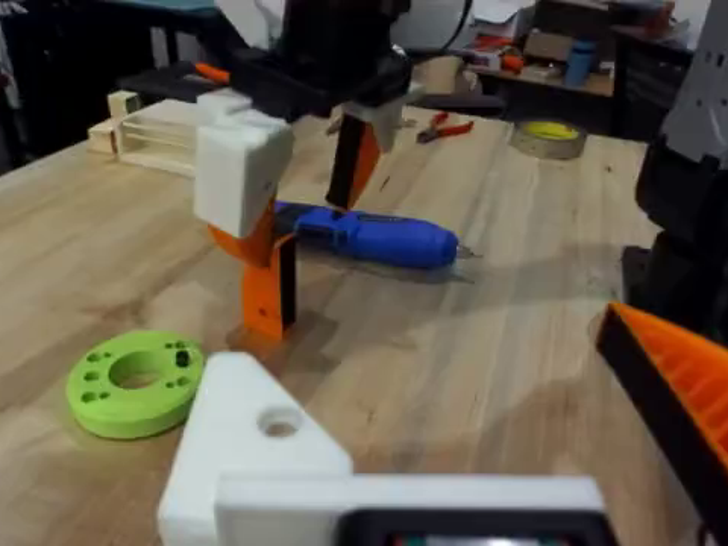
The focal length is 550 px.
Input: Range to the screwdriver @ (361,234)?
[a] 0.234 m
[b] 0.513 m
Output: b
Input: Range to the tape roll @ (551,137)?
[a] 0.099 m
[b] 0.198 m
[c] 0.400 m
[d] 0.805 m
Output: d
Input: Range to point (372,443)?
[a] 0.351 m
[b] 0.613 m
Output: a
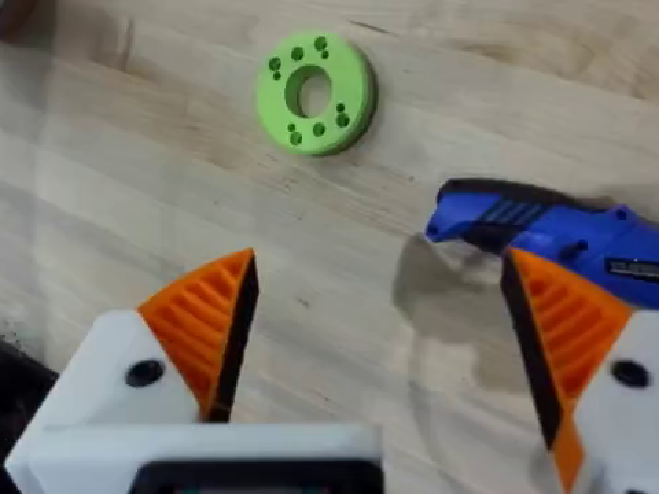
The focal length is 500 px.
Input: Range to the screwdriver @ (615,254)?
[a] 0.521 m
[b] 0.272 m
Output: b
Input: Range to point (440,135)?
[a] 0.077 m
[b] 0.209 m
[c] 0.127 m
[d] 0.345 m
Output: d
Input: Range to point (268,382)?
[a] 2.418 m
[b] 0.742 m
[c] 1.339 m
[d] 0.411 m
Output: d
